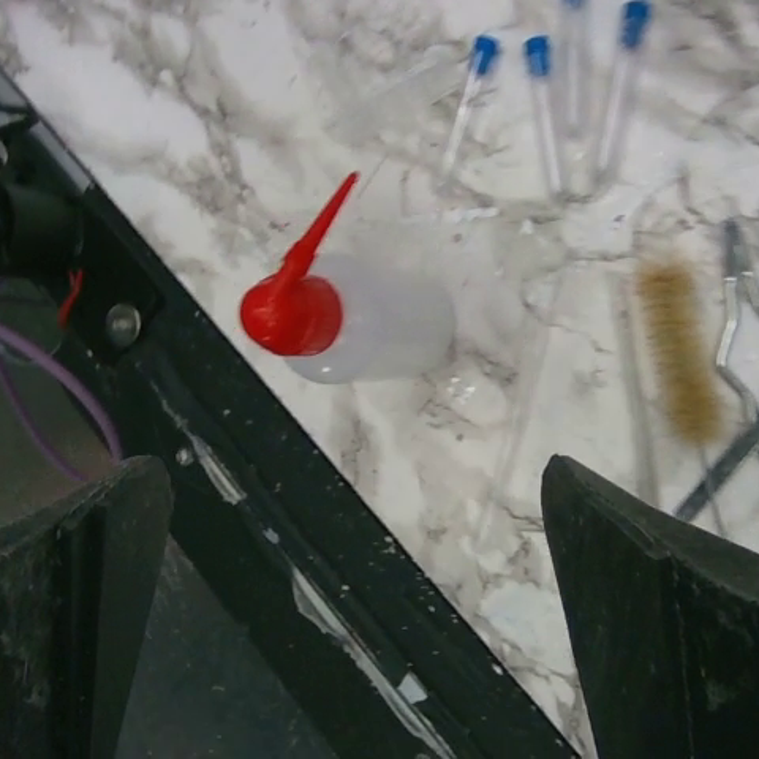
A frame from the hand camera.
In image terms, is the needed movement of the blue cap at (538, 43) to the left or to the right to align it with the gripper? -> Left.
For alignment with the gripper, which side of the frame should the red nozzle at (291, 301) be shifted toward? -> Right.
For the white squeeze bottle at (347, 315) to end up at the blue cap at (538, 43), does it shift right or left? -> Right.
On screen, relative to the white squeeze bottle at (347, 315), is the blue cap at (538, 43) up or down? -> Up.
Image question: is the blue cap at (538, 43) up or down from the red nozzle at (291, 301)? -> Up.
